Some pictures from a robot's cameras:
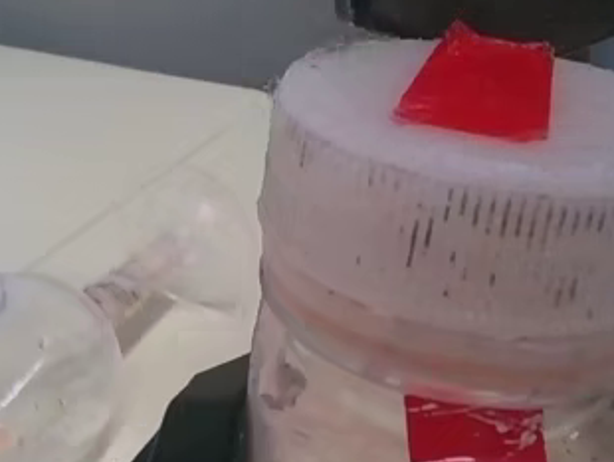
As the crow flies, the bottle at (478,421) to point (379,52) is 3.7 cm.
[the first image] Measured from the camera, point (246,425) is 7.3 cm away.
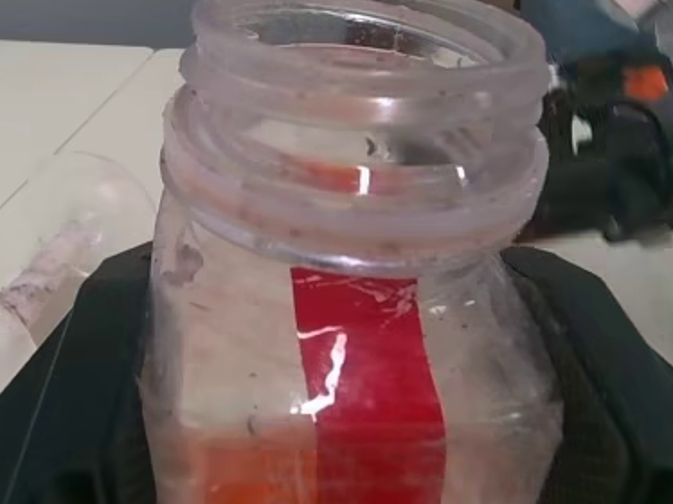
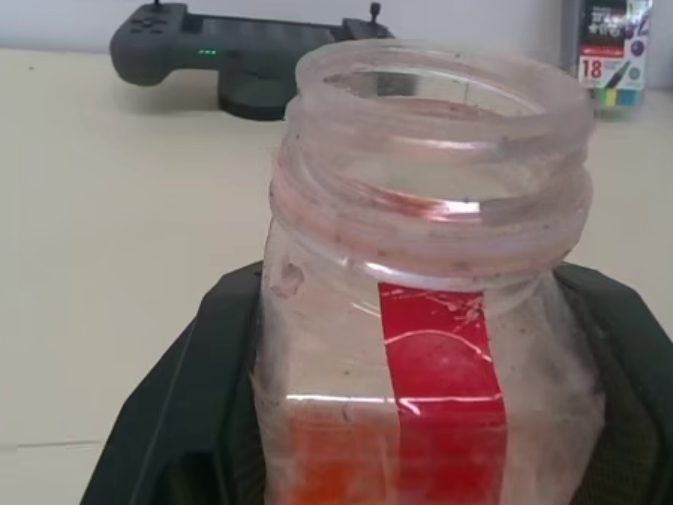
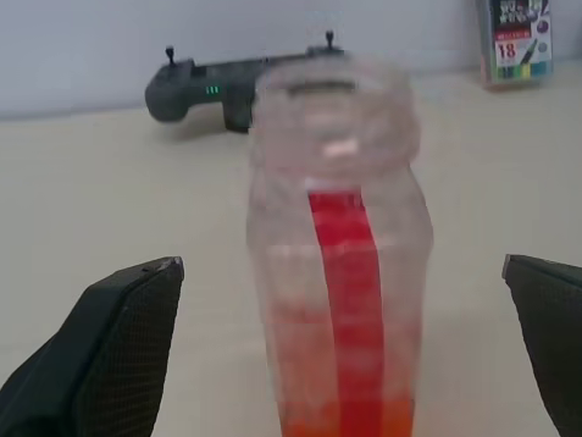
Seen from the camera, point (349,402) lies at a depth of 13.4 cm.
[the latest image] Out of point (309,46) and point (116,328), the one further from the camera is point (309,46).
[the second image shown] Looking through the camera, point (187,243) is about 7.1 cm away.
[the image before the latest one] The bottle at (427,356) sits 6.6 cm from the camera.
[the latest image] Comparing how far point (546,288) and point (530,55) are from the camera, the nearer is point (546,288).
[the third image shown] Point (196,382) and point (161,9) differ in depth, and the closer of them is point (196,382).
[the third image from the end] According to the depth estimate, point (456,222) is 6.6 cm from the camera.
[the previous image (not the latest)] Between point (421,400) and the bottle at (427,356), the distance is 0.5 cm.
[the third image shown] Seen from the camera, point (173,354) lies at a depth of 7.2 cm.
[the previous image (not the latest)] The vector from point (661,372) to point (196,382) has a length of 5.2 cm.
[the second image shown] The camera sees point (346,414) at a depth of 6.3 cm.
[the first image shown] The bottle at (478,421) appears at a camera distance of 6.4 cm.
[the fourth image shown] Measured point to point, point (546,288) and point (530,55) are 52.4 cm apart.
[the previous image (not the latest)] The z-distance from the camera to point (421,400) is 6.3 cm.
